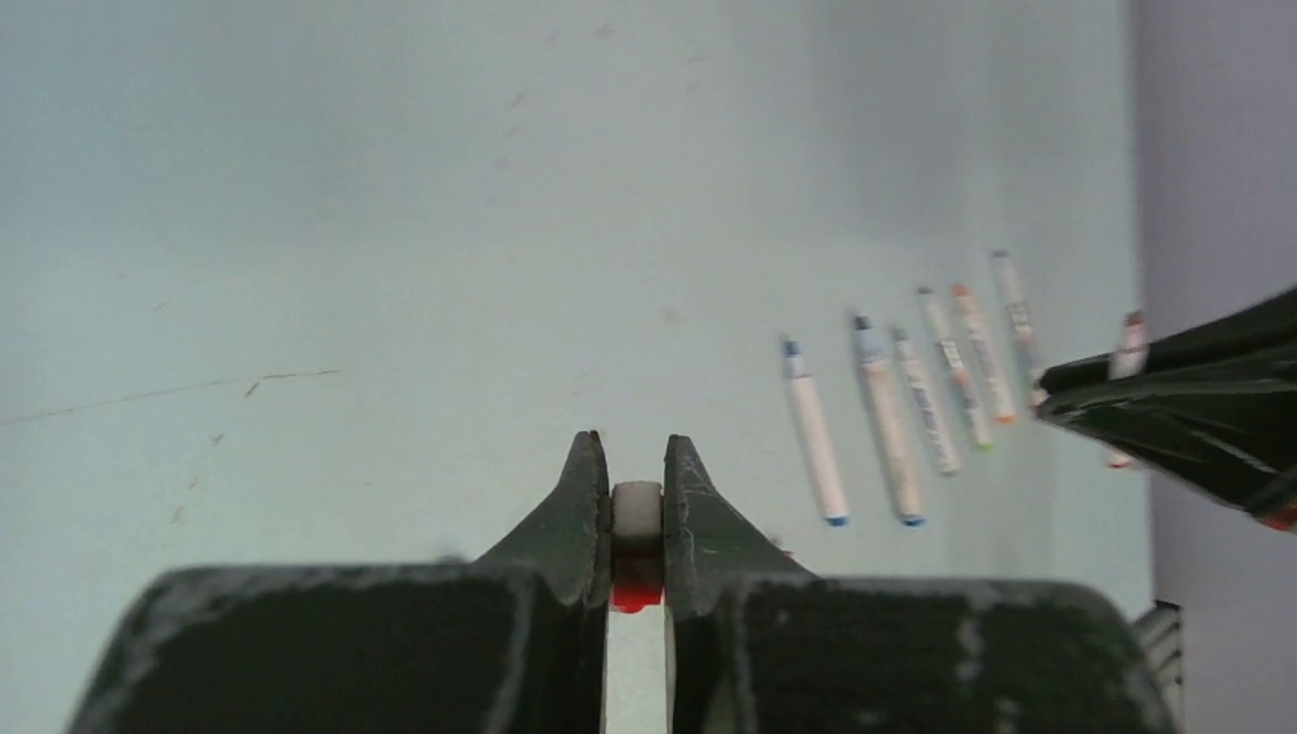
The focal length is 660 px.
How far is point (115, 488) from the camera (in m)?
0.205
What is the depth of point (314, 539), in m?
0.236
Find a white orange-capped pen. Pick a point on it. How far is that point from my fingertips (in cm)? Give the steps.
Where the fingertips would meet: pixel (642, 446), depth ≈ 14.9 cm
White orange-capped pen: pixel (979, 337), depth ≈ 46.3 cm
Forward = object depth - fingertip depth = 46.3 - 14.9 = 31.4 cm
Right of the fingertips ≈ 23.3 cm
Down from the fingertips ≈ -4.0 cm
Distance = √(forward² + right² + down²) = √(31.4² + 23.3² + (-4.0)²) = 39.3 cm
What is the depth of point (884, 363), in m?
0.408
